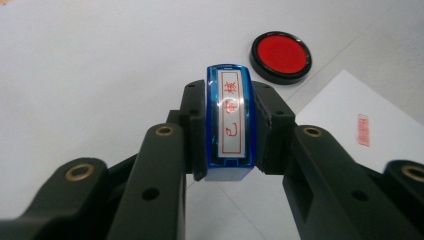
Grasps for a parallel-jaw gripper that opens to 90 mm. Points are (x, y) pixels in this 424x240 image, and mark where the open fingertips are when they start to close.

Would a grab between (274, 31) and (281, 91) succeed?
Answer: Yes

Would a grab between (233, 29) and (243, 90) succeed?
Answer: No

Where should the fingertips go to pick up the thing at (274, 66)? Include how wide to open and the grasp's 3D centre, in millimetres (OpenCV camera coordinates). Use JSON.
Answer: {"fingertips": [[244, 42], [316, 77]], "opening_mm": 90, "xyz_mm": [77, -69, 247]}

